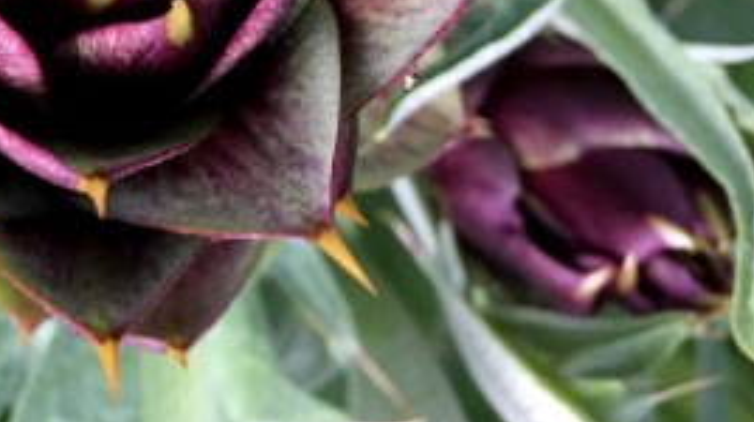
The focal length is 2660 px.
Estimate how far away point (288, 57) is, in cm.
29.1
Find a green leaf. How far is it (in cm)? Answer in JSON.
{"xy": [679, 113], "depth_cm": 33.3}
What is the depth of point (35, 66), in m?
0.289
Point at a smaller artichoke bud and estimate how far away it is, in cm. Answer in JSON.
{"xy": [583, 189], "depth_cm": 35.8}
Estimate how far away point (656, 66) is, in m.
0.339
